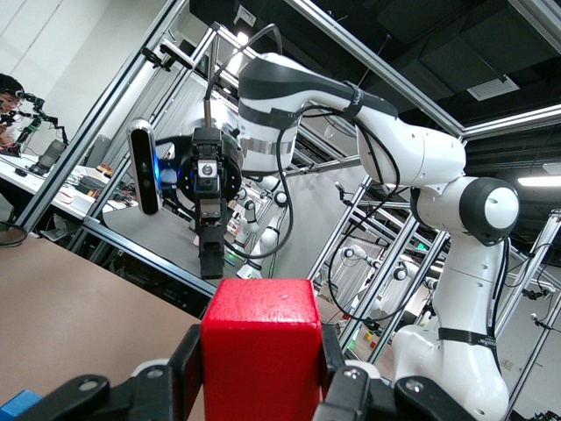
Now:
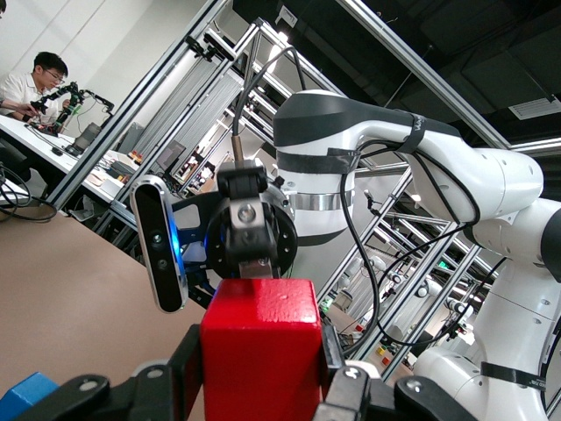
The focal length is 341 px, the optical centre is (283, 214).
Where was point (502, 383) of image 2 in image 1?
[461, 347]
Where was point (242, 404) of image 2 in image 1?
moved
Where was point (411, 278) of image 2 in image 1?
[386, 260]
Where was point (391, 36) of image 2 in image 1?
[343, 33]
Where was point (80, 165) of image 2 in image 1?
[48, 182]
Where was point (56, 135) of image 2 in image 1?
[18, 155]
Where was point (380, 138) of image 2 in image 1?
moved
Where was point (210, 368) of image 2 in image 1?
on the gripper
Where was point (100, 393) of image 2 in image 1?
on the gripper
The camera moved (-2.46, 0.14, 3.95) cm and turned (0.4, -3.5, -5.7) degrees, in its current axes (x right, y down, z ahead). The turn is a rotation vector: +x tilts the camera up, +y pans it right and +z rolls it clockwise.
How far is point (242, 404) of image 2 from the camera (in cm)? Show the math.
Same point in image 1: it moved, so can't triangulate
Depth by eye ≈ 14.3 cm
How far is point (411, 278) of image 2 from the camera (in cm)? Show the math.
Same point in image 1: (386, 260)
Lens distortion: small
With the camera's turn undone = (386, 260) rotated by (-0.4, 3.5, 5.7) degrees = (404, 275)
Parallax in x = 404 - 411 = -7 px, too small to triangulate
Depth by eye ≈ 139.1 cm
